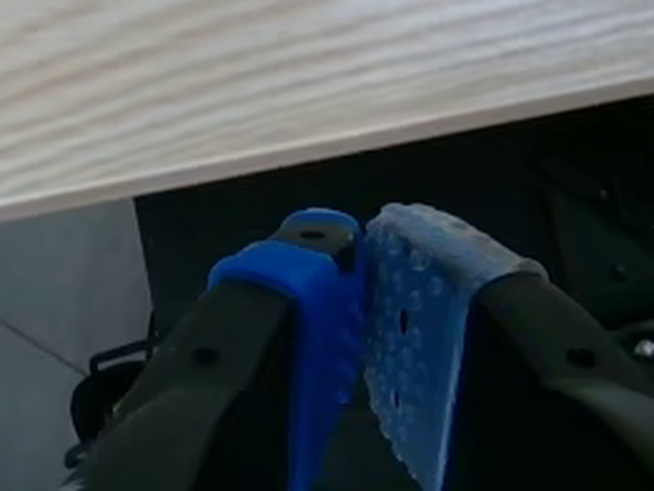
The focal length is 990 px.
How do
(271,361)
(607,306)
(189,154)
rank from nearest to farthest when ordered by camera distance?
(271,361)
(189,154)
(607,306)

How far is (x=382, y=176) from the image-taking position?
39.1 centimetres

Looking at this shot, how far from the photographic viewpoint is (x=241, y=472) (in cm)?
9.1

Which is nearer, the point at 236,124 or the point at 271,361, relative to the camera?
the point at 271,361

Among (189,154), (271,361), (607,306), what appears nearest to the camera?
(271,361)

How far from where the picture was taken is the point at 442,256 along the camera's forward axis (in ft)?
0.364

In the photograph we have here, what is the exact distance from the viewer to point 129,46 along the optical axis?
0.156m

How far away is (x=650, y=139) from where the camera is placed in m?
0.371

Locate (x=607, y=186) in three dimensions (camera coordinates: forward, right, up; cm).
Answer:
(38.4, 10.8, 2.3)

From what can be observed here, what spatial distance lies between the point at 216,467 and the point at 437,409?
0.122 feet

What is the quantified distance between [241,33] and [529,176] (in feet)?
0.829

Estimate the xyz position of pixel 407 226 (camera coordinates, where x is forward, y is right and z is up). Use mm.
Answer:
(121, 10, 2)

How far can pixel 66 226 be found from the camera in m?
0.879

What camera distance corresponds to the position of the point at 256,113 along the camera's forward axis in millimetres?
157

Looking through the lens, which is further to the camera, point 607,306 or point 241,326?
point 607,306

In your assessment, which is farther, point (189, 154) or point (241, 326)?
point (189, 154)

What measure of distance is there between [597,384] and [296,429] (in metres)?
0.038

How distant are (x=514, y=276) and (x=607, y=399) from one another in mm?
23

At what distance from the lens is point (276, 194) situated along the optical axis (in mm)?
389

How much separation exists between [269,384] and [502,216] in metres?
0.304

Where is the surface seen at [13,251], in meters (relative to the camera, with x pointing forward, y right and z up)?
(0.875, -0.281, -0.005)

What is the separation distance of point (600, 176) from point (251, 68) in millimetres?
256

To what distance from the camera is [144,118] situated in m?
0.156
